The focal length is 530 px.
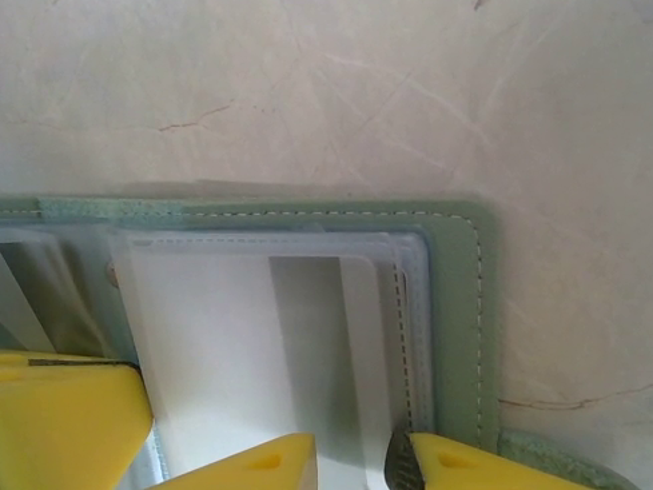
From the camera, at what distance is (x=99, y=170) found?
0.113 metres

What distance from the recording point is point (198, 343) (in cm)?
10.9

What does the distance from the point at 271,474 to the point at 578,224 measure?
57 mm

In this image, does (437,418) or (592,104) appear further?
(437,418)

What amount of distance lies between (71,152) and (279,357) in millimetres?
63

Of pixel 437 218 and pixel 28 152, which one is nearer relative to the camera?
pixel 437 218

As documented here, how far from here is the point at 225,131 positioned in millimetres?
97

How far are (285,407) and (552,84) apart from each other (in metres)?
0.075

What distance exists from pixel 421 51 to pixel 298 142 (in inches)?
1.01

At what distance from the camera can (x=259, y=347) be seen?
0.338 ft

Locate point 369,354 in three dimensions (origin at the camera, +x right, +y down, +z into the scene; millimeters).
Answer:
(8, 20, 94)

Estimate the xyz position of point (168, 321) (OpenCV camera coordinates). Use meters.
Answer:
(-0.033, 0.016, 0.111)

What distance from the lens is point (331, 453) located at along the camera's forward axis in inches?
4.09

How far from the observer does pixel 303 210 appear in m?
0.094

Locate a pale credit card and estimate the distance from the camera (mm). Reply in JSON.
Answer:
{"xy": [231, 342], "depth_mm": 106}

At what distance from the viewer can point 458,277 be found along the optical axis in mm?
86

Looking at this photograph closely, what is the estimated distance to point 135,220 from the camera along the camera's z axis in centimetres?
11.1
